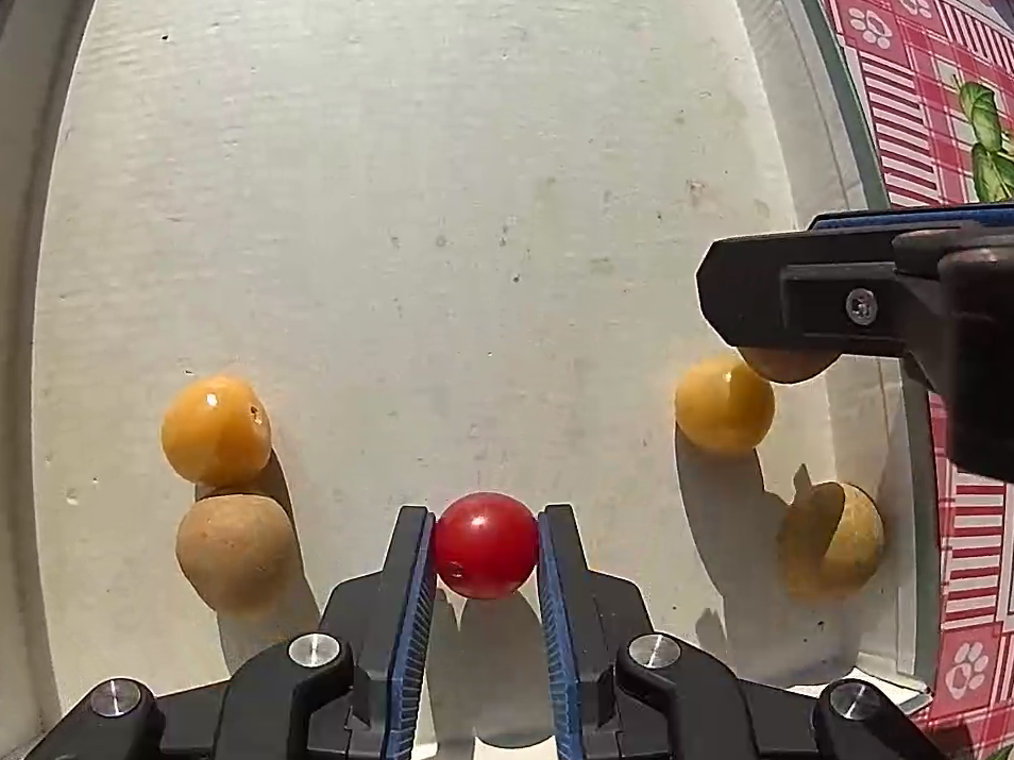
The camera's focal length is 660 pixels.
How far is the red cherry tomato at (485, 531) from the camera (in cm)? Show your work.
Physical size ~ 1.9 cm
Opposite edges: (485, 492), (485, 598)
Apparent size = 598 - 492 = 106 px
Depth = focal length * physical size / apparent size = 660 * 1.9 / 106 = 11.8 cm
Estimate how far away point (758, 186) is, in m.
0.159
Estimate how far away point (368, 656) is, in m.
0.077
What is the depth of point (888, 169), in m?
0.171
